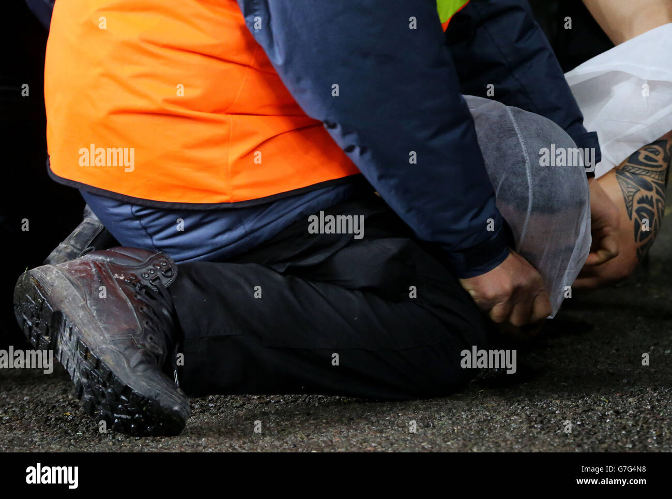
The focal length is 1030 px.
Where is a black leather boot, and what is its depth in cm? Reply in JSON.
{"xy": [111, 335], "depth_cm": 127.7}
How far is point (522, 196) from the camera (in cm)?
151.5
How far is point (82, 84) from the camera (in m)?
1.331
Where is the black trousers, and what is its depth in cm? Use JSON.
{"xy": [328, 314], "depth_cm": 139.0}
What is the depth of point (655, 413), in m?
1.346
